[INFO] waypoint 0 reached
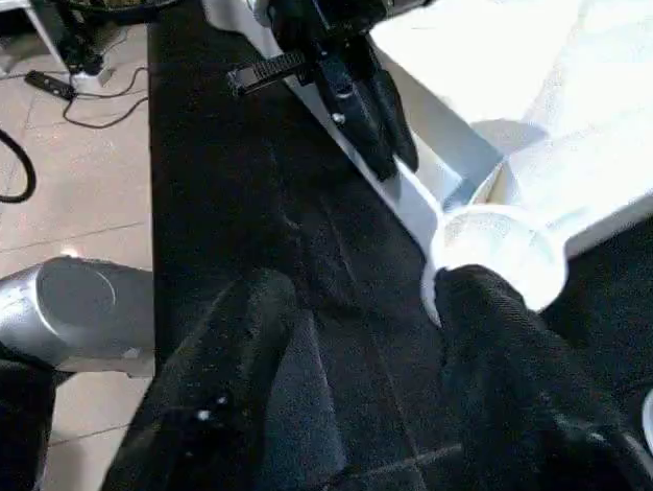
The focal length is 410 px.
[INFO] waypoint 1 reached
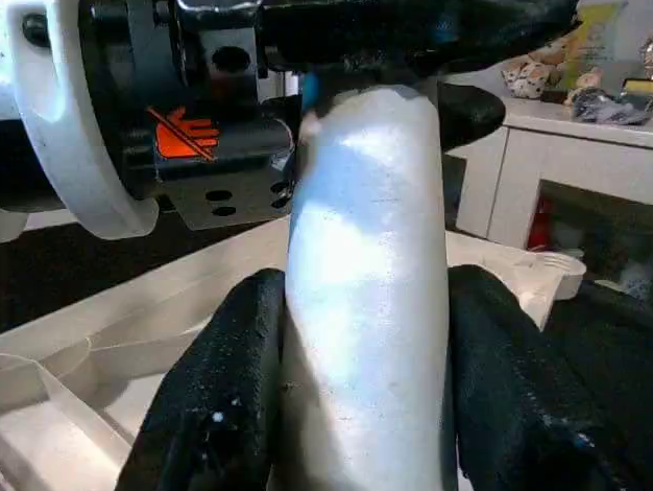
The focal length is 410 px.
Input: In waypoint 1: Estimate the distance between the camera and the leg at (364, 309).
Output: The leg at (364, 309) sits about 8.1cm away.
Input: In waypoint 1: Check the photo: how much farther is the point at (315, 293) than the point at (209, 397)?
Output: About 2.4cm.
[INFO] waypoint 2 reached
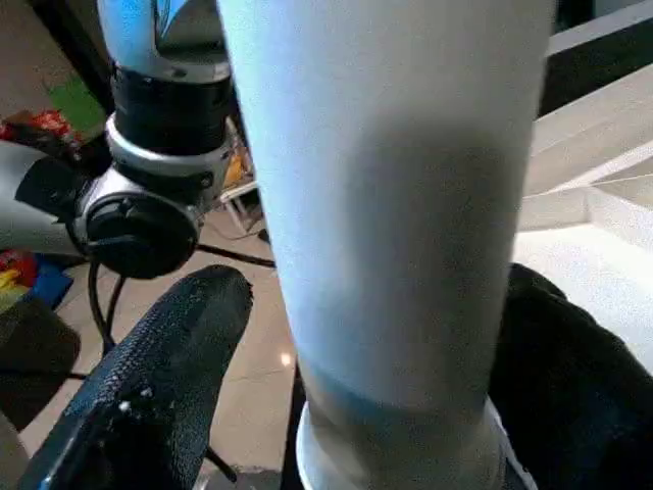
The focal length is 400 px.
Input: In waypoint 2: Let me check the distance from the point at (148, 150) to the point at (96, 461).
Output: I get 20.7cm.
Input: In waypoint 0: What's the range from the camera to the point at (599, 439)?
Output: Somewhere near 5.5cm.
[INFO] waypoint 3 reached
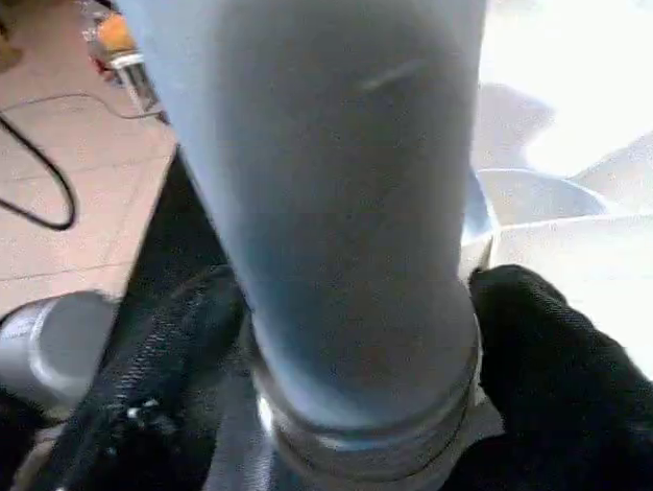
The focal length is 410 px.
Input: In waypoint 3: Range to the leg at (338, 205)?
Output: Roughly 5.3cm.
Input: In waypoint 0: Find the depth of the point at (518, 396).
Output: About 6.6cm from the camera.
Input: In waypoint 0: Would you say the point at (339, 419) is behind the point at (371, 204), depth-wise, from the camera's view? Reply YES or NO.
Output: NO.
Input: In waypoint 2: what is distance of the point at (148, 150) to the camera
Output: Approximately 22.8cm.
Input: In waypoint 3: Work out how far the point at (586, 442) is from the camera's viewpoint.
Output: Approximately 6.0cm.
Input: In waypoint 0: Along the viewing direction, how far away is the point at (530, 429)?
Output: It's about 6.2cm away.
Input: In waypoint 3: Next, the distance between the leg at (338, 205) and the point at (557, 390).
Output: They're about 4.8cm apart.
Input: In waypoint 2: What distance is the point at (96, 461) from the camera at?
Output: That's 5.3cm.
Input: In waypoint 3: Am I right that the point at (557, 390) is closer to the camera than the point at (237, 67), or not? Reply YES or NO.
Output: NO.
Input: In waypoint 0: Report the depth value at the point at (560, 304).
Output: It's 19.0cm away.
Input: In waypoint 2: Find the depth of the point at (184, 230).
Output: The point at (184, 230) sits about 25.5cm away.
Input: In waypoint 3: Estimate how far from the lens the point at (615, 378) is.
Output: Depth: 6.1cm.
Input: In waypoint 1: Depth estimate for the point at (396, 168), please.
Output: The camera is 9.4cm from the point at (396, 168).
